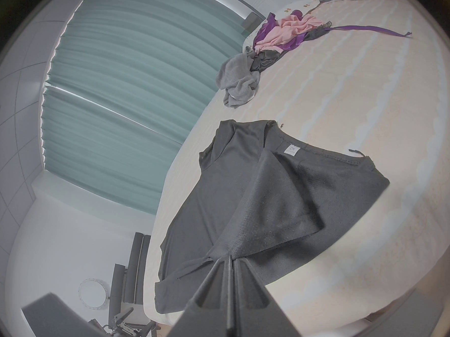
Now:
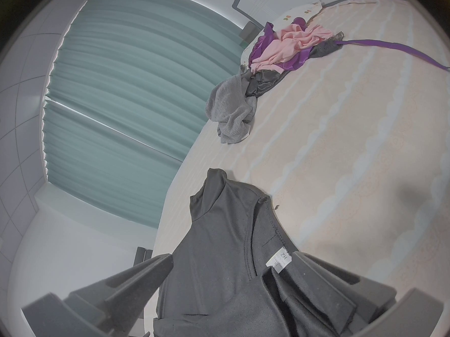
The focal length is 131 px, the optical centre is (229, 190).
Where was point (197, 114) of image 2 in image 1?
[198, 98]
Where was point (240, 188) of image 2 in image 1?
[251, 124]
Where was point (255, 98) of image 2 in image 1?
[258, 72]
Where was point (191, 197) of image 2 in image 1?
[201, 153]
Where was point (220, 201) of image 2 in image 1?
[231, 143]
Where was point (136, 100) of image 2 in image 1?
[138, 83]
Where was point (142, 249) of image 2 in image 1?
[140, 234]
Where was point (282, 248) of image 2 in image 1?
[291, 145]
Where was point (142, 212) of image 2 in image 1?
[141, 197]
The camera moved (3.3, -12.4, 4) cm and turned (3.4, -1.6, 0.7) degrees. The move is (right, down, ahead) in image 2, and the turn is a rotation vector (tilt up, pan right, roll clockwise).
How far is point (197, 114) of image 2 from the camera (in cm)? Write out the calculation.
Same point in image 1: (198, 98)
Lens distortion: too large to triangulate
Depth ~ 135.4 cm
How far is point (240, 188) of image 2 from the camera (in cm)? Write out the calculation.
Same point in image 1: (251, 124)
Lens distortion: too large to triangulate
Depth ~ 22.7 cm
